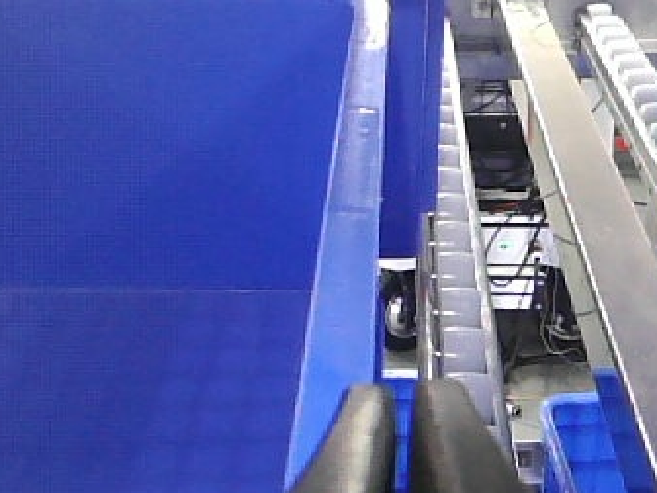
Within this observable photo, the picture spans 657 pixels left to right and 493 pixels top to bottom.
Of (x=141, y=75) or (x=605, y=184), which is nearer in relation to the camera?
(x=141, y=75)

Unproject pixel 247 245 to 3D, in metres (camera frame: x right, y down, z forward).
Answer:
(-0.040, -0.001, 0.481)

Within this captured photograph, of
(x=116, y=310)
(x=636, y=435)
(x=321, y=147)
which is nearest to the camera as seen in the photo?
(x=636, y=435)

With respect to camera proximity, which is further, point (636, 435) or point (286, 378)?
point (286, 378)

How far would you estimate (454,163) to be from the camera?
65.0 cm

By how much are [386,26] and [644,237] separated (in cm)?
18.7

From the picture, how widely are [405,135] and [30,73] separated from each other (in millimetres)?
181

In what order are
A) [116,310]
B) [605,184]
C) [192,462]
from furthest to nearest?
[605,184], [116,310], [192,462]

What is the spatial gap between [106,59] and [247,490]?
0.661ft

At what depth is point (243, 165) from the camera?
0.460 m

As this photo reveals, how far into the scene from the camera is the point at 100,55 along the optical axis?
44.0 centimetres

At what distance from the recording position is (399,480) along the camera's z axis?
10.4 centimetres

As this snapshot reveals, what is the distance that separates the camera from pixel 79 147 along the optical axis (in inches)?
18.21

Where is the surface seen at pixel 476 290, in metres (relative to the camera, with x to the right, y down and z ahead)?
(0.080, 0.024, 0.520)

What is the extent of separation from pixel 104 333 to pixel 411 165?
0.174 meters

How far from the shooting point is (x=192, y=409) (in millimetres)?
419

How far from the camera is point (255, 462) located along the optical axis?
390 mm

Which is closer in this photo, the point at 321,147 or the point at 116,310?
the point at 321,147

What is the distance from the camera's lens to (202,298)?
489 mm

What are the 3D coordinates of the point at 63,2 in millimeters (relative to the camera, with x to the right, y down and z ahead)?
(-116, -108, 431)

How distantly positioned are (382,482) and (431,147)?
0.432m

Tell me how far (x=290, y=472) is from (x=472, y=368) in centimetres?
30.0

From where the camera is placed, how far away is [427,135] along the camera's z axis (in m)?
0.508
